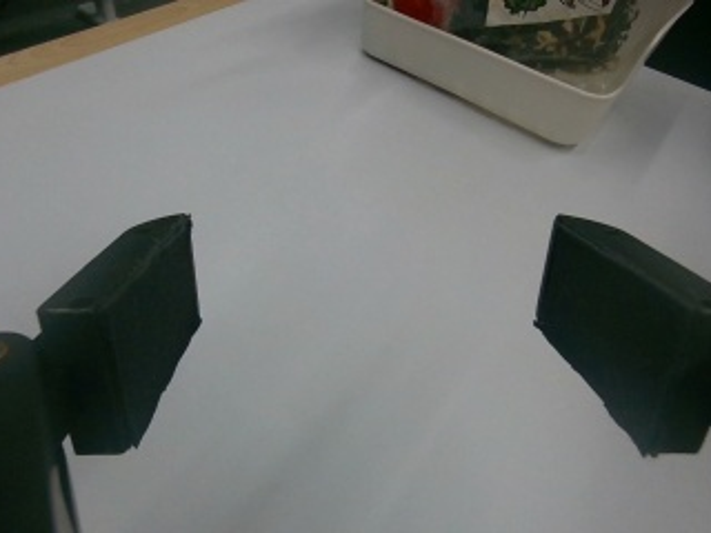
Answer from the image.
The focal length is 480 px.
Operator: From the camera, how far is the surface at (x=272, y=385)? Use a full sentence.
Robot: The estimated depth of the surface at (x=272, y=385) from the camera is 22.3 cm.
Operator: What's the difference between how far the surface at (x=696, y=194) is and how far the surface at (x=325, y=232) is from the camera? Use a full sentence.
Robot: Along the optical axis, the surface at (x=696, y=194) is offset behind the surface at (x=325, y=232) by 8.5 cm.
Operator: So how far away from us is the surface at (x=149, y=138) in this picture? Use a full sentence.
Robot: The surface at (x=149, y=138) appears at a camera distance of 32.3 cm.
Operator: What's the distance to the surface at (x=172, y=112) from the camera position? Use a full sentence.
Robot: The range from the camera to the surface at (x=172, y=112) is 34.5 cm.
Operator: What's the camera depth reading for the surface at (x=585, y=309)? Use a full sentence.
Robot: From where the picture was taken, the surface at (x=585, y=309) is about 9.1 cm away.
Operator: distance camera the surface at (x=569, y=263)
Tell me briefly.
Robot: The depth of the surface at (x=569, y=263) is 9.4 cm.
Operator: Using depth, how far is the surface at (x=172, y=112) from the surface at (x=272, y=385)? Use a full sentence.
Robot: Between the surface at (x=172, y=112) and the surface at (x=272, y=385), the distance is 22.7 cm.
